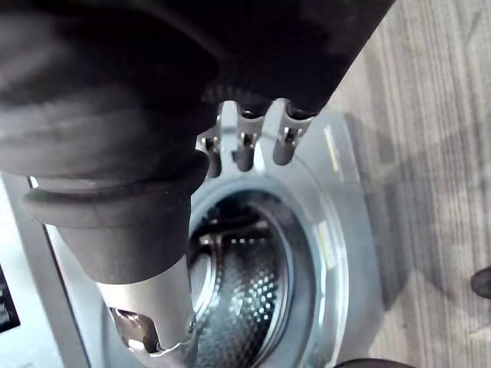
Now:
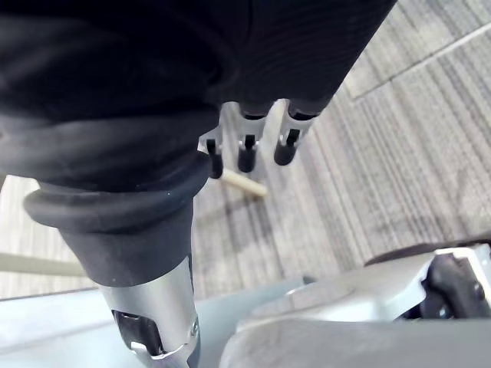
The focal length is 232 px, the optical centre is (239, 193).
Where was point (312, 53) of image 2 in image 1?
on the gripper
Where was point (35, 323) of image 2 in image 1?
hidden
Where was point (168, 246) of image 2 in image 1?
on the gripper
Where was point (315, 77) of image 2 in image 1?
on the gripper
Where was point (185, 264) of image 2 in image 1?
on the gripper
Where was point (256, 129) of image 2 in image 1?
on the gripper
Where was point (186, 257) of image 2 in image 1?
on the gripper
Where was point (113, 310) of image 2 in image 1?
on the gripper
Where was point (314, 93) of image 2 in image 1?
on the gripper
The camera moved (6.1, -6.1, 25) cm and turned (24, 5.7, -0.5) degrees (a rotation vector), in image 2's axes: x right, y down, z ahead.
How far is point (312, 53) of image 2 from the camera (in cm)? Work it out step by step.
In image 1: it moves with the camera, so can't triangulate
Depth ≈ 5.9 cm
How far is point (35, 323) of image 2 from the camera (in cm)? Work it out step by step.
In image 1: hidden, so can't triangulate
Depth ≈ 48.8 cm
